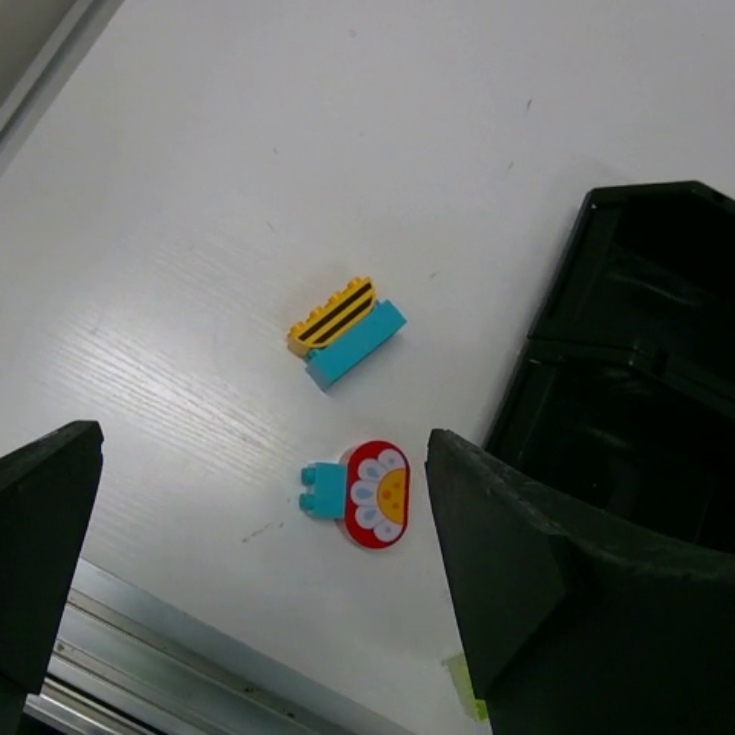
Picture-wise, does getting the cyan lego seen at (334, 360) to the white flower require moving it down or up? Return JSON. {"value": "down"}
Quick check: is the white flower narrow enough for fingers that open to 16 millimeters? Return JSON. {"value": false}
